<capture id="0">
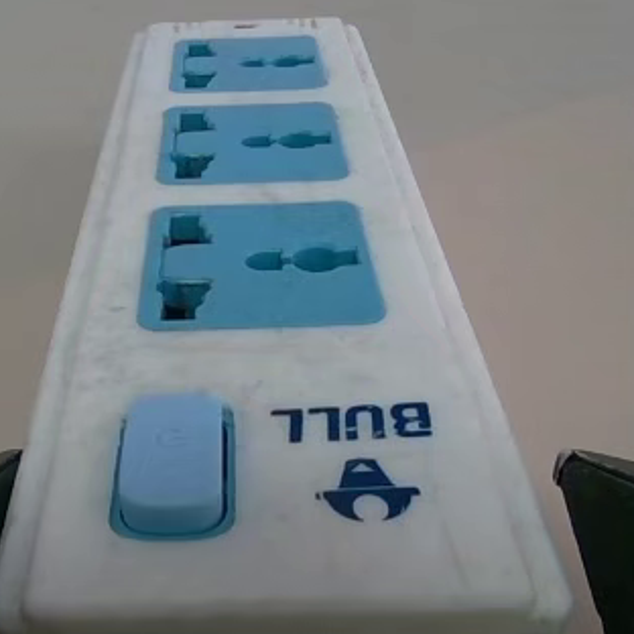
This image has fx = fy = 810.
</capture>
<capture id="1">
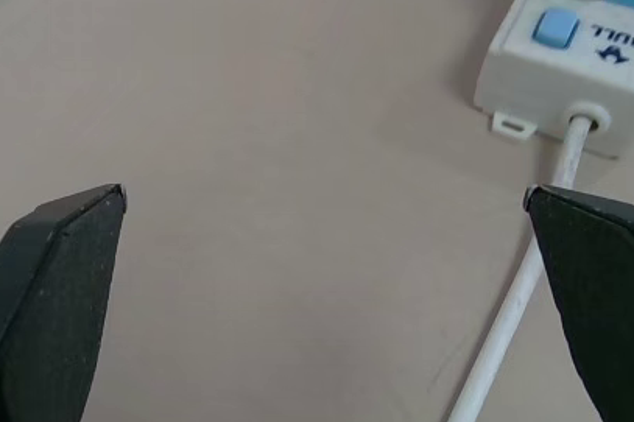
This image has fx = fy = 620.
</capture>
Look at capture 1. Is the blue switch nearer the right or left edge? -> right
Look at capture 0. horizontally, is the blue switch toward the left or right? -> left
